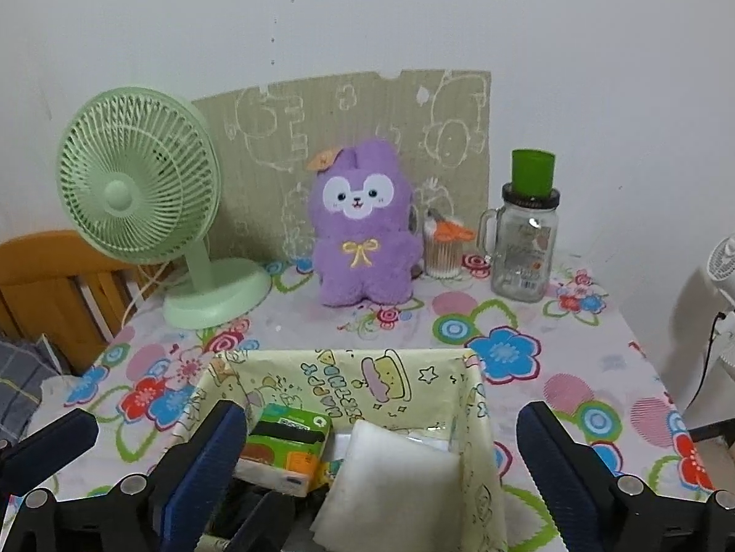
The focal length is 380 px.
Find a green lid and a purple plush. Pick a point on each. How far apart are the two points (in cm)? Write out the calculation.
Green lid: at (534, 173), depth ~ 38.5 cm
Purple plush: at (362, 229), depth ~ 45.3 cm
Difference across the image ~ 20.2 cm
Depth difference = 45.3 - 38.5 = 6.8 cm
Distance = sqrt(difference across the image**2 + depth difference**2) = sqrt(20.2**2 + 6.8**2) = 21.3 cm
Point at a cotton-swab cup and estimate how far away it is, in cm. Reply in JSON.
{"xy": [446, 250], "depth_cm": 50.5}
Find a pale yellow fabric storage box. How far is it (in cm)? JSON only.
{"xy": [492, 504], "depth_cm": 16.2}
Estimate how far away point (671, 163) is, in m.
0.467
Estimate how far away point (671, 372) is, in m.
0.715
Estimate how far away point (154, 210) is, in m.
0.341
